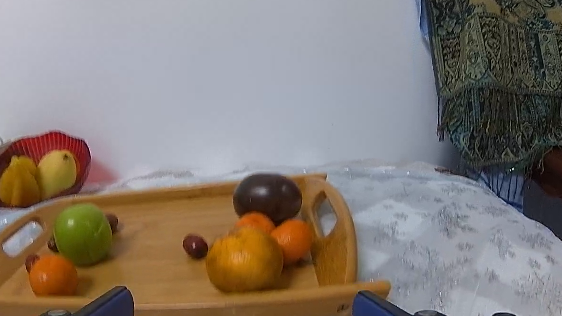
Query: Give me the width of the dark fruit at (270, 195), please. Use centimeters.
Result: 3.9cm
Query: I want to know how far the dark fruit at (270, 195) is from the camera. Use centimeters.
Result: 31.7cm
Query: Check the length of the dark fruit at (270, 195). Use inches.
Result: 2.5in
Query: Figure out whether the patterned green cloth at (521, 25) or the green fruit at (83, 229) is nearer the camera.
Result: the green fruit
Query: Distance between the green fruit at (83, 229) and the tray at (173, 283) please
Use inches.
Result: 3.9in
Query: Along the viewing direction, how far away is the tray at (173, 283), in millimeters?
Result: 278mm
